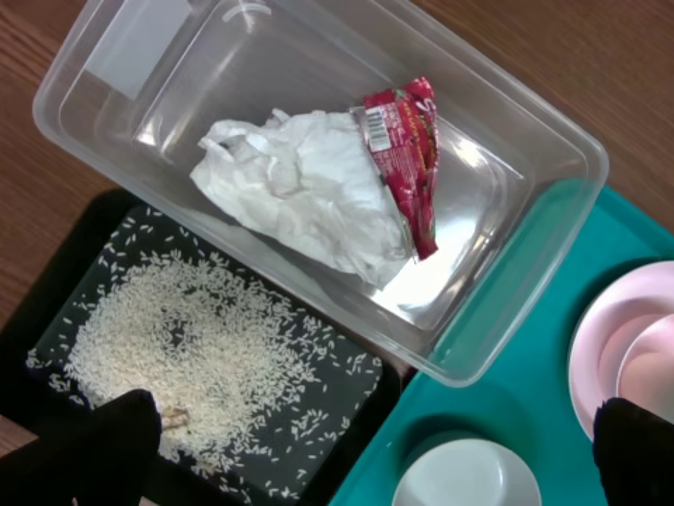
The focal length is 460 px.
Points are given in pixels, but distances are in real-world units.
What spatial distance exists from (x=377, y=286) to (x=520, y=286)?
0.11m

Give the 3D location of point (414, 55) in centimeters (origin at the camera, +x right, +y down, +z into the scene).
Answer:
(5.8, -14.5, 33.0)

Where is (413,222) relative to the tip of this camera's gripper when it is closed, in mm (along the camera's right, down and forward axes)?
(51, -57, 254)

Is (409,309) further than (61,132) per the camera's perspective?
Yes

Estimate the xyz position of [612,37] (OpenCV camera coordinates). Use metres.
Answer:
(0.243, -0.191, 0.379)

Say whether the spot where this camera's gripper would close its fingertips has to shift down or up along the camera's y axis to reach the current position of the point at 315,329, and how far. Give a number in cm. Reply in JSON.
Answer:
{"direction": "down", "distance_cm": 3.0}

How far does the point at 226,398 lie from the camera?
15.22 inches

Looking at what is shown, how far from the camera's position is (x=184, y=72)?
373 millimetres

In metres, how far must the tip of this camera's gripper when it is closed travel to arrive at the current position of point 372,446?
0.31

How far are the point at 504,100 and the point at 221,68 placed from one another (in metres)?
0.23

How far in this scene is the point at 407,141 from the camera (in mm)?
344

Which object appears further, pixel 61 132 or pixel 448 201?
pixel 448 201

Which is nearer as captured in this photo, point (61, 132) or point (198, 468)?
point (61, 132)

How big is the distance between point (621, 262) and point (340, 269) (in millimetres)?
250

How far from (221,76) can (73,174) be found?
0.461ft

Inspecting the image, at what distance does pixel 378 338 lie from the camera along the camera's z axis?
29.3 centimetres

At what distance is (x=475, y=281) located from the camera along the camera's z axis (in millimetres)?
378

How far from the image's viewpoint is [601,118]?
15.02 inches

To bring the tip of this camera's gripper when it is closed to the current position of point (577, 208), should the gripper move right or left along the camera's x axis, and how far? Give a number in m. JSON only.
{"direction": "right", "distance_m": 0.148}

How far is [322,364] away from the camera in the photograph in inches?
15.19

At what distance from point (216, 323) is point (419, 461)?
20.0 cm

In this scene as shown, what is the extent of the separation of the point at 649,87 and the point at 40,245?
532 mm

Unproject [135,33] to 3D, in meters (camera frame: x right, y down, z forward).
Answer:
(-0.131, -0.144, 0.311)

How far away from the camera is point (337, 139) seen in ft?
1.14

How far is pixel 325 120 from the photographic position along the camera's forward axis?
1.136 feet
